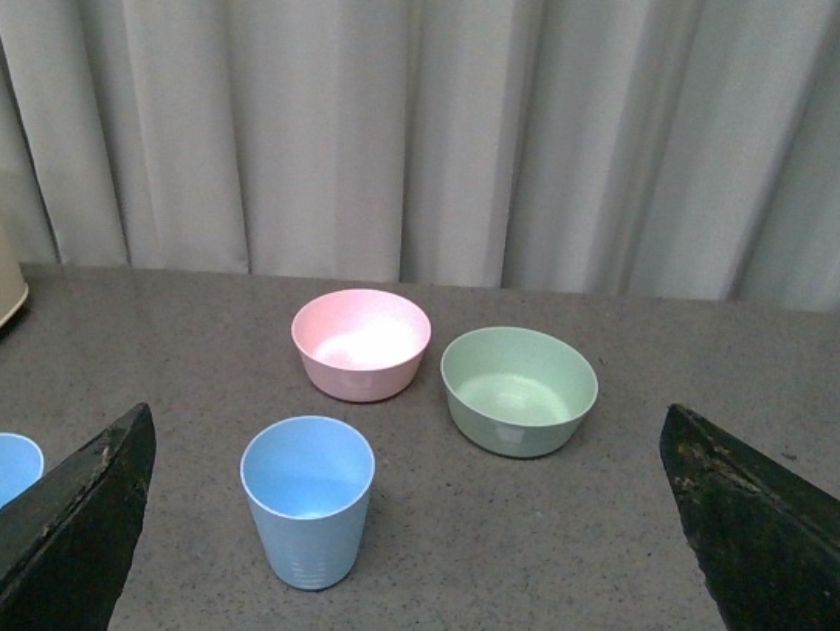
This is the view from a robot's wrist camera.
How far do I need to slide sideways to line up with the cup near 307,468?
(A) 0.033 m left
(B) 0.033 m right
A
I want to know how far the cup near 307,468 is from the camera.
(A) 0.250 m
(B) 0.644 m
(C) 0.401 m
C
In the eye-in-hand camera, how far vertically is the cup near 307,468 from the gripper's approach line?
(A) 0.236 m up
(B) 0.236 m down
B
